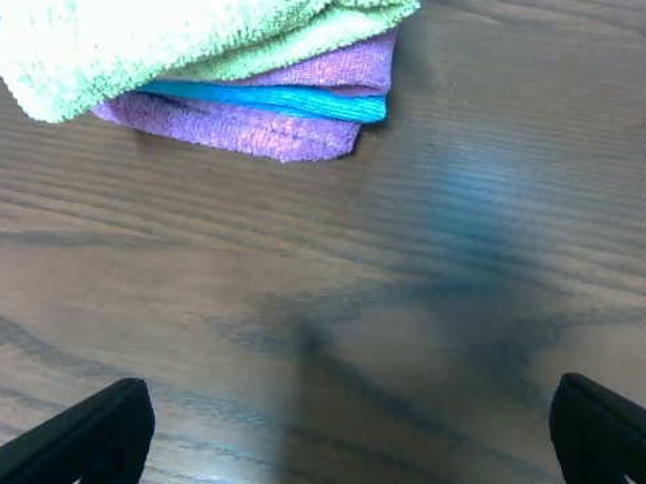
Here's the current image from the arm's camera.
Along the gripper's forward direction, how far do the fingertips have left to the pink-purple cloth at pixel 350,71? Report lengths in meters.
The pink-purple cloth at pixel 350,71: 0.133 m.
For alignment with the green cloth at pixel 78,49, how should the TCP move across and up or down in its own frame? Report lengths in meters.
Move the gripper 0.099 m left and 0.066 m up.
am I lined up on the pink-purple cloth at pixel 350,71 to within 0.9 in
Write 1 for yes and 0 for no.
0
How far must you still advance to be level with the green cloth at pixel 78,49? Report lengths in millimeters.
Roughly 107 mm.
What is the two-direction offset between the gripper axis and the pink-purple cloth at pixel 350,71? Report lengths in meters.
You'd move 0.003 m right and 0.055 m up.
